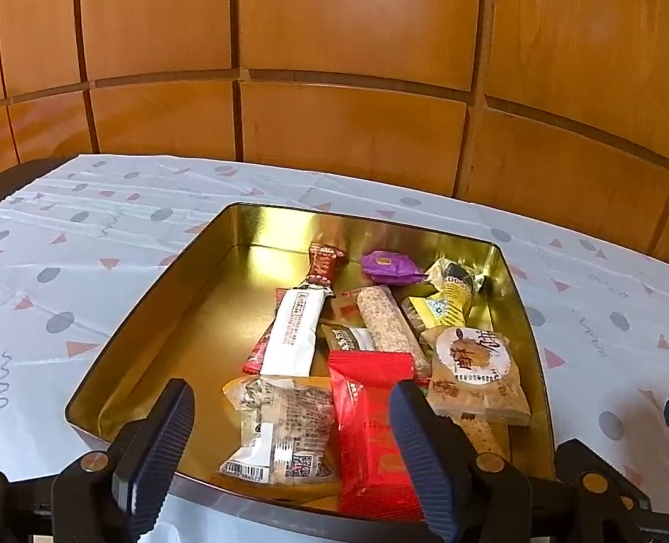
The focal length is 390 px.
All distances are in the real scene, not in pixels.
Q1. Estimate the distance that separates point (515, 26) and point (189, 143). Round it.
A1. 60cm.

Q2. Depth-wise, point (263, 273) or point (189, 143): which comes first?
A2. Point (263, 273).

Q3. distance from point (199, 116) to point (350, 95)? Round it.
A3. 28cm.

Q4. For this image, determine the depth of point (350, 95). Round it.
A4. 56cm.

Q5. Say the depth of point (191, 492). Round it.
A5. 17cm.

